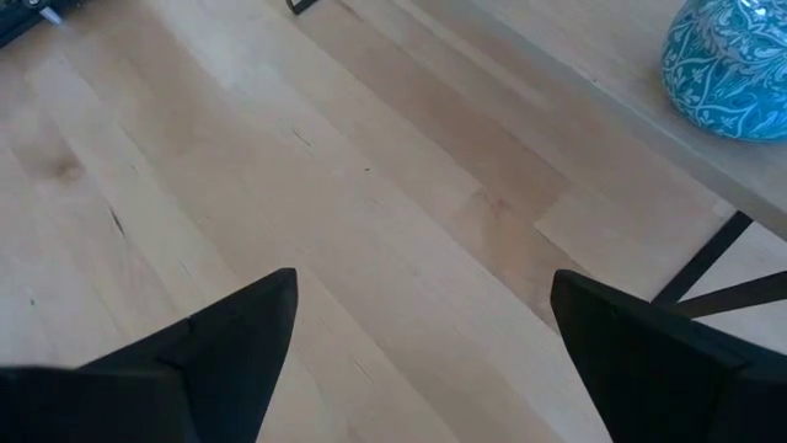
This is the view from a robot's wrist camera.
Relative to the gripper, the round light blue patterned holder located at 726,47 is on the right.
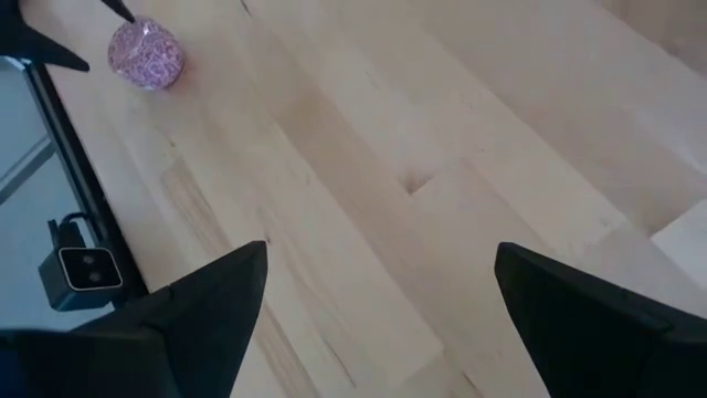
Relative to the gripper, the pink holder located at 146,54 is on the left.
